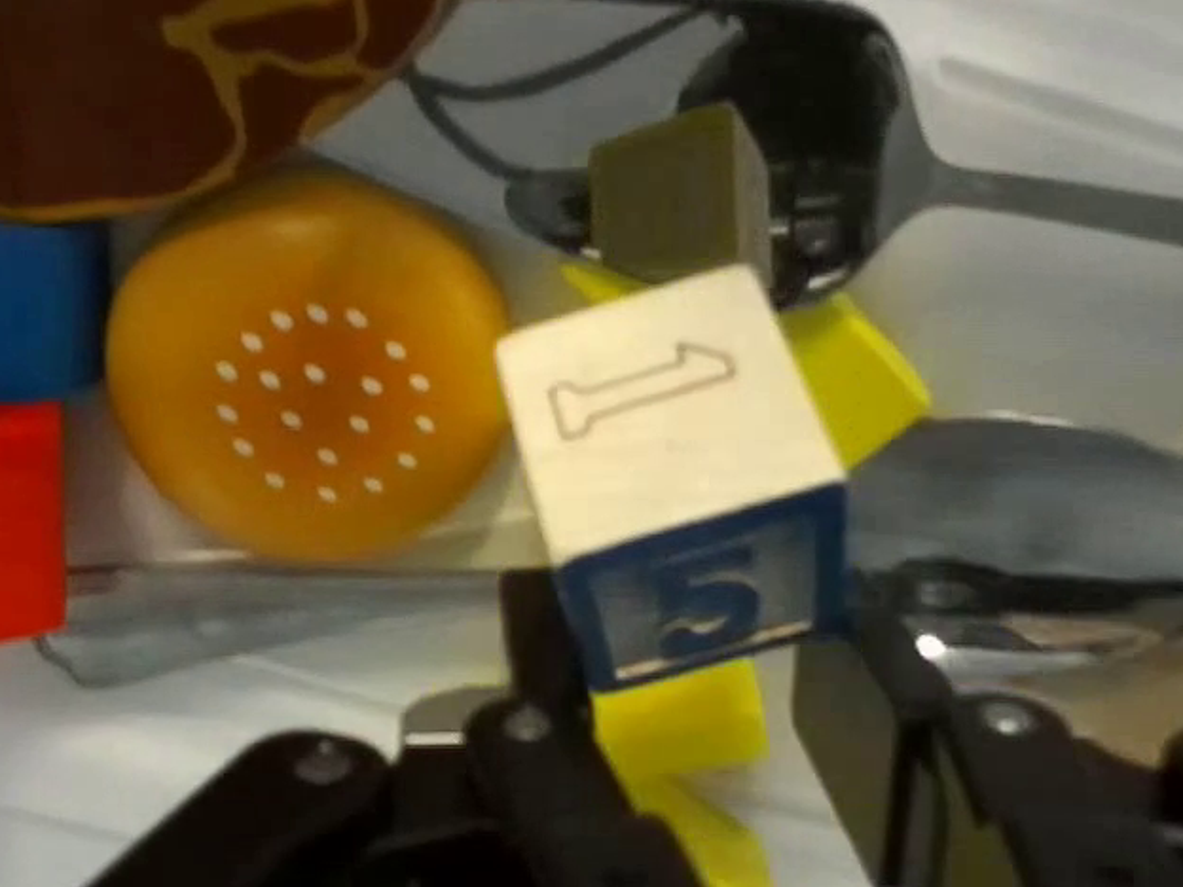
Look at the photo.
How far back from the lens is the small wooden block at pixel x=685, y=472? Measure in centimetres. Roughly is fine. 14 cm from the camera.
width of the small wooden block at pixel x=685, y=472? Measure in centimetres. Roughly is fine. Somewhere near 3 cm.
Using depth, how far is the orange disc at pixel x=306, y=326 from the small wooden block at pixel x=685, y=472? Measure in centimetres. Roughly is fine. Looks like 11 cm.
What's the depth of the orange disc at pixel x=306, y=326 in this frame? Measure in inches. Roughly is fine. The depth is 9 in.
